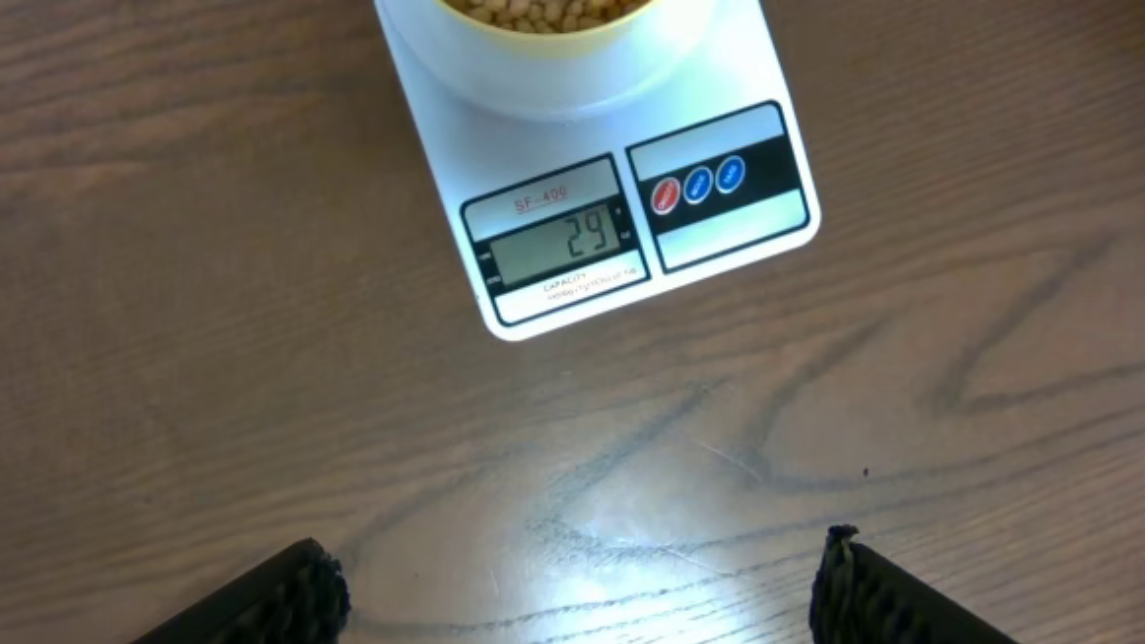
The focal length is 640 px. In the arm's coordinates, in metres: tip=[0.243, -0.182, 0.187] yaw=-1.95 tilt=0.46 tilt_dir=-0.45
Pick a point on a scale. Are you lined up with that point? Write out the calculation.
Scale: at (596, 197)
Where the gripper would land: (565, 430)
Offset right in the picture ~ 0.012 m
Offset up in the picture ~ 0.100 m
Picture right, in the arm's axes = (cos(yaw), sin(yaw)) = (cos(-1.95), sin(-1.95)) = (-0.370, -0.929)
Picture up, in the arm's axes = (-sin(yaw), cos(yaw)) = (0.929, -0.370)
Move = offset right * picture right + offset up * picture up = 0.012 * (-0.370, -0.929) + 0.100 * (0.929, -0.370) = (0.088, -0.048) m
Target = tip + move = (0.243, -0.182) + (0.088, -0.048) = (0.331, -0.230) m
Distance to move = sqrt(0.088**2 + (-0.048)**2) = 0.100 m
Lined up (within 0.02 m)? 0.100 >= 0.02, so no
